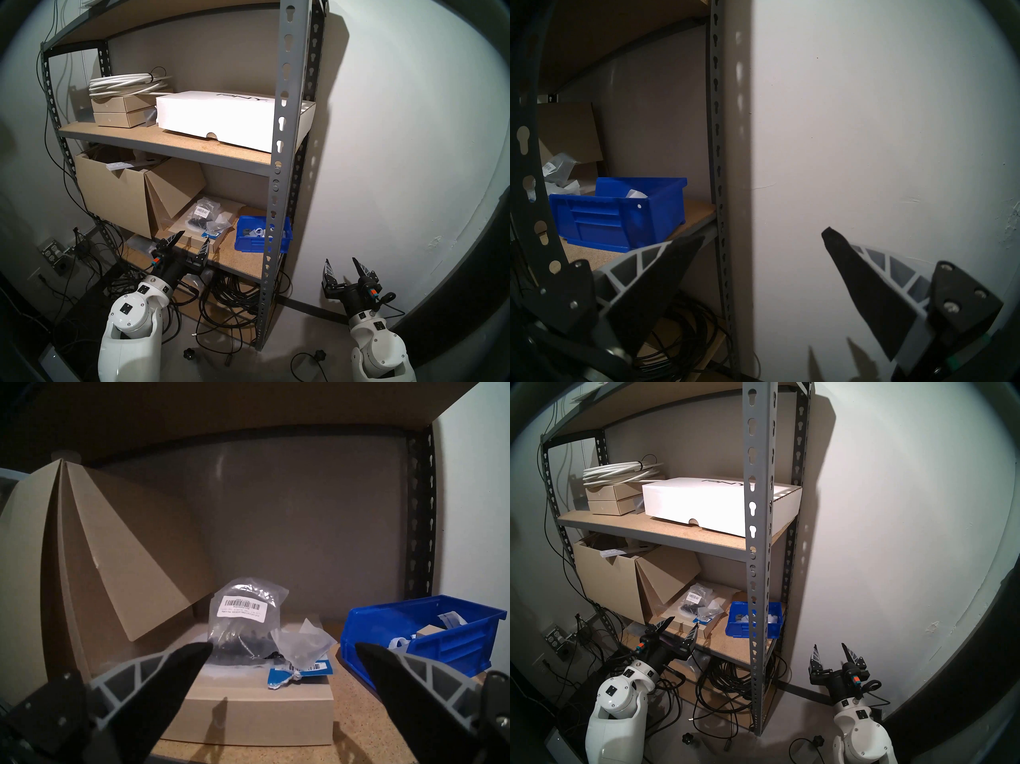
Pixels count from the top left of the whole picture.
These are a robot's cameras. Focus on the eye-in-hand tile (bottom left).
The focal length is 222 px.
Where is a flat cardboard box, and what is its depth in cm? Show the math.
Pixel: (261, 707)
Endpoints: (247, 745), (250, 669)
Size in pixels = sqrt((250 - 247)^2 + (745 - 669)^2) = 76 px
Physical size: about 6.1 cm
Distance = focal length * physical size / size in pixels = 222 * 6.1 / 76 = 17.8 cm
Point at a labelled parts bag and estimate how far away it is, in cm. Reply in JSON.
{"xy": [243, 625], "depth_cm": 21.6}
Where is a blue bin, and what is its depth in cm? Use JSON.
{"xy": [436, 647], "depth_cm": 20.1}
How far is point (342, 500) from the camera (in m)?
0.407
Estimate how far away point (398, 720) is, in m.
0.076
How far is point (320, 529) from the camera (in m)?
0.421
